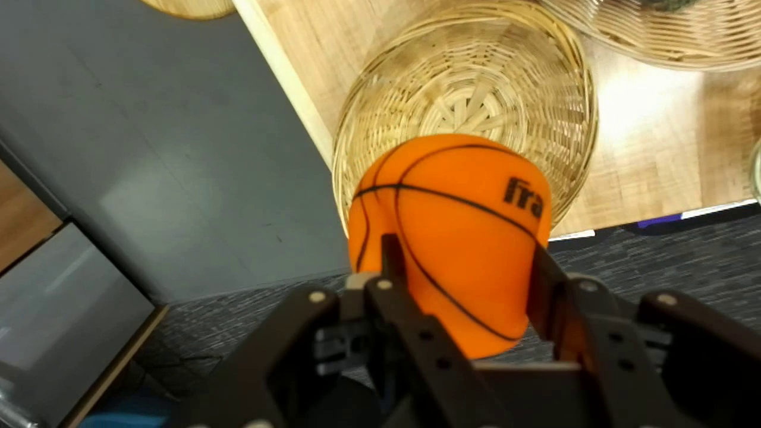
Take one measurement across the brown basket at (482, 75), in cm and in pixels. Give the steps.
True size ≈ 16.4 cm
Edges: (341, 117), (596, 111)
Size in the image = sqrt((596 - 341)^2 + (117 - 111)^2) = 255 px
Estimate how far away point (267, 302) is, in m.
2.288
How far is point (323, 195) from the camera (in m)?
1.745
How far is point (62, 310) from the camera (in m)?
2.087
